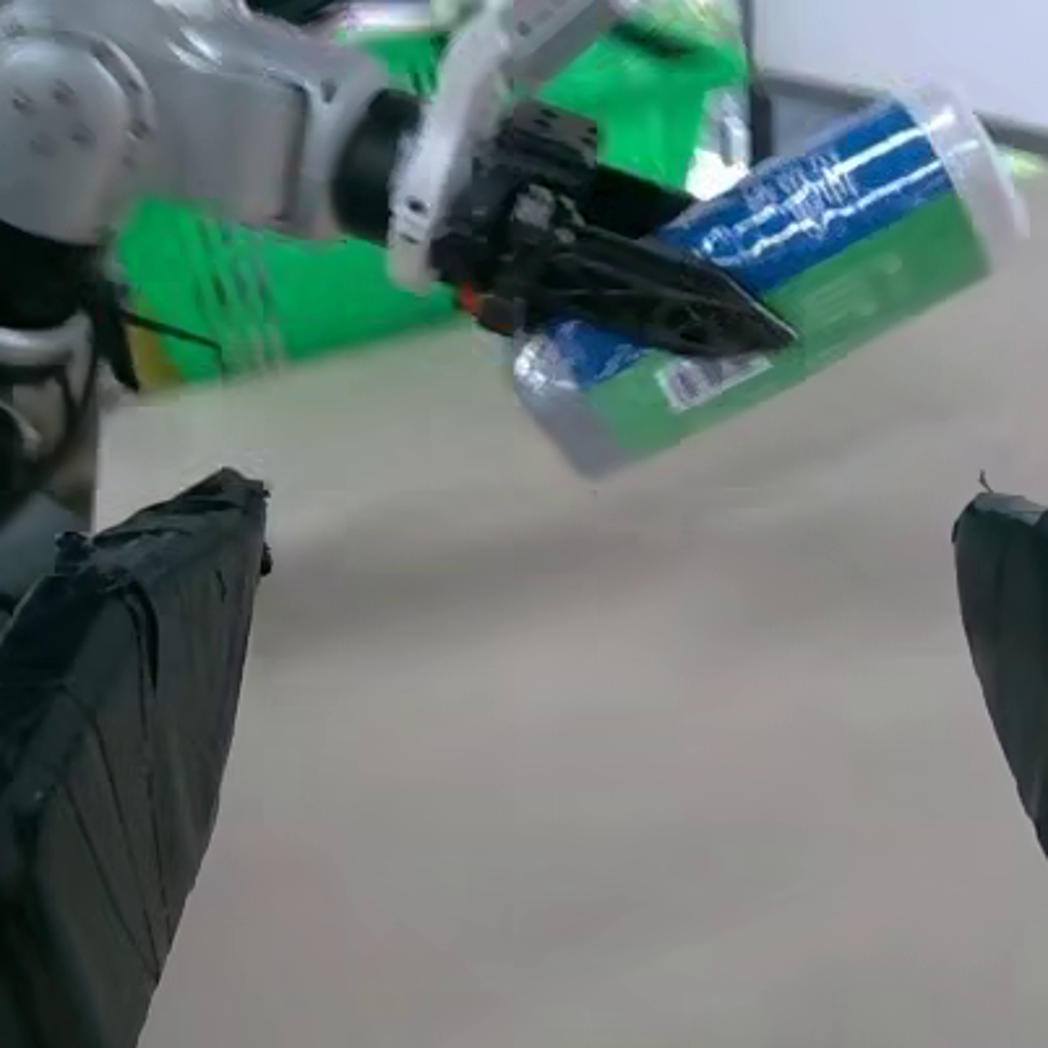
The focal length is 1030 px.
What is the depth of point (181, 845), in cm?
7.6
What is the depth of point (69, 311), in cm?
35.6
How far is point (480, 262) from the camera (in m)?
0.308
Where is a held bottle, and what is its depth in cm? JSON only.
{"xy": [778, 267], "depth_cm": 30.5}
